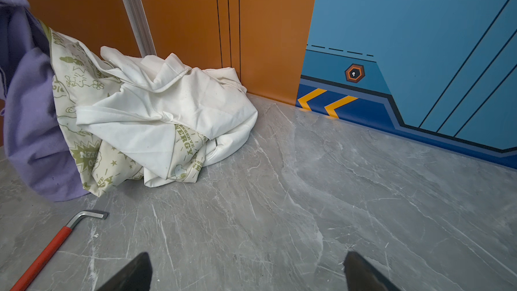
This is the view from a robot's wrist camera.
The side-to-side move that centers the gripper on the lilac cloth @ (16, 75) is 0.313 m to the left.
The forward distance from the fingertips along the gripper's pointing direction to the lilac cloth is 0.221 m.
